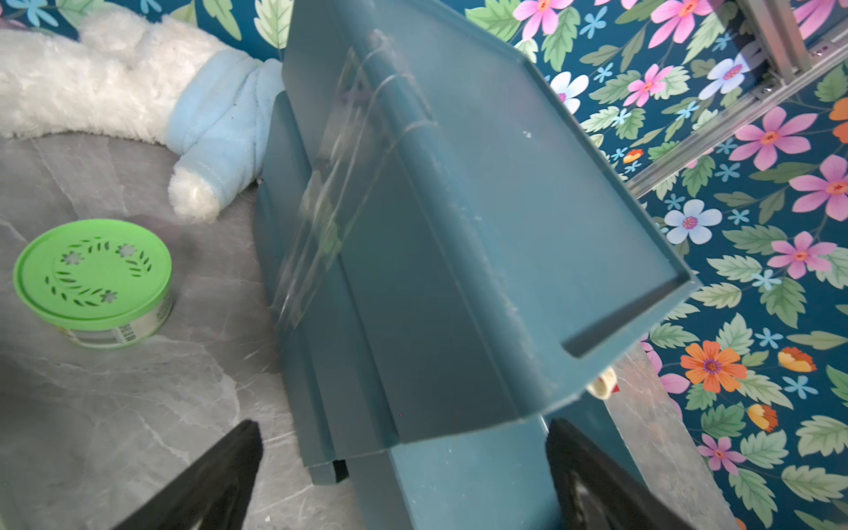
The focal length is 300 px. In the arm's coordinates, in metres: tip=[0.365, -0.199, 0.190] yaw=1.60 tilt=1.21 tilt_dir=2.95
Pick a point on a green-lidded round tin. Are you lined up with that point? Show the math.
Green-lidded round tin: pixel (93, 281)
Where the gripper would land, going straight down: (288, 483)
Offset right in the image ≈ -0.148 m
Offset up in the image ≈ 0.084 m
Image right, in the arm's axes = (cos(yaw), sin(yaw)) = (cos(1.60), sin(1.60)) = (-0.029, 1.000)
Image up, in the arm's axes = (-sin(yaw), cos(yaw)) = (-1.000, -0.029)
Move = offset right × image right + offset up × image up = -0.148 × (-0.029, 1.000) + 0.084 × (-1.000, -0.029) = (-0.080, -0.150) m
Goal = tip + move = (0.365, -0.199) + (-0.080, -0.150) = (0.285, -0.349) m
Length of the move = √((-0.080)² + (-0.150)²) = 0.170 m
Lined up (within 0.02 m)? 0.170 ≥ 0.02, so no
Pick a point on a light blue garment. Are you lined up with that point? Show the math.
Light blue garment: pixel (221, 110)
Where the gripper would land, going straight down: (288, 483)
Offset right in the image ≈ -0.133 m
Offset up in the image ≈ 0.231 m
Image right, in the arm's axes = (cos(yaw), sin(yaw)) = (cos(1.60), sin(1.60)) = (-0.029, 1.000)
Image up, in the arm's axes = (-sin(yaw), cos(yaw)) = (-1.000, -0.029)
Move = offset right × image right + offset up × image up = -0.133 × (-0.029, 1.000) + 0.231 × (-1.000, -0.029) = (-0.227, -0.140) m
Goal = tip + move = (0.365, -0.199) + (-0.227, -0.140) = (0.138, -0.339) m
Length of the move = √((-0.227)² + (-0.140)²) = 0.267 m
Lined up (within 0.02 m)? 0.267 ≥ 0.02, so no
